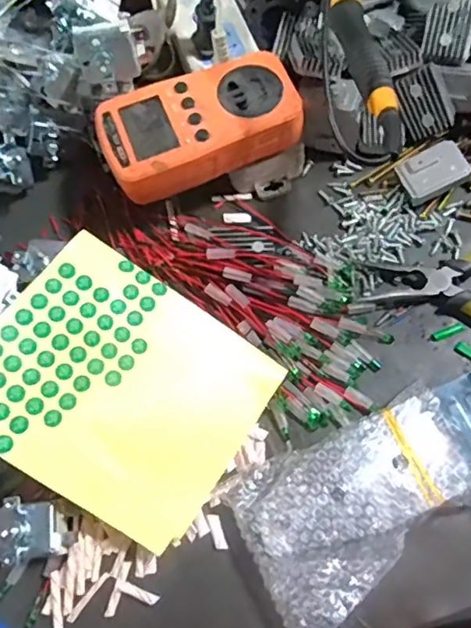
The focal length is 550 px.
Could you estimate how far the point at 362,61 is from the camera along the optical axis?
0.32 metres

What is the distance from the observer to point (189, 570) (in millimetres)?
322

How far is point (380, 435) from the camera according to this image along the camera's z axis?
314 millimetres

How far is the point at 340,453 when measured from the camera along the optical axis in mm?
317

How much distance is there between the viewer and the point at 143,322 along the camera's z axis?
0.33 meters

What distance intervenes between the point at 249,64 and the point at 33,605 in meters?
0.36

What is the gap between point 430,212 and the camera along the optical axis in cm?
38.6

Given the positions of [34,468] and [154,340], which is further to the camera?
[154,340]

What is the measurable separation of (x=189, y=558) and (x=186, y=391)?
9.7cm

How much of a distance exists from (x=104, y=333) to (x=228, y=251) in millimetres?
99

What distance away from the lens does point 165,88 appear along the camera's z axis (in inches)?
14.30

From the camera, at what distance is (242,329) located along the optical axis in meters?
0.36

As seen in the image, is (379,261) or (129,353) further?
(379,261)

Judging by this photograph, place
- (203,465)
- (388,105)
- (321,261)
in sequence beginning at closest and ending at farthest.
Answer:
(388,105)
(203,465)
(321,261)

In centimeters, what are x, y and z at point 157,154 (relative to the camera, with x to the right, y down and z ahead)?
(-4.7, -9.9, 34.6)

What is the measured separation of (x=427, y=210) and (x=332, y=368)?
13.9 centimetres

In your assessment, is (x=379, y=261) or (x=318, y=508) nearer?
(x=318, y=508)

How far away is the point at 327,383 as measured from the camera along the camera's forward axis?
1.135ft

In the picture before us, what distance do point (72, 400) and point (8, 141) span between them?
0.19 m

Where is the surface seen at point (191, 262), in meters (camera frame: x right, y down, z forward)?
(-0.028, -0.034, 0.368)

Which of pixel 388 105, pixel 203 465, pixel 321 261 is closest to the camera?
pixel 388 105

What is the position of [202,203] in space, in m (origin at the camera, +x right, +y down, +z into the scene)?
(-0.023, -0.080, 0.405)

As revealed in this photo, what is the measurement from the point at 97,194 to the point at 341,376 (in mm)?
220
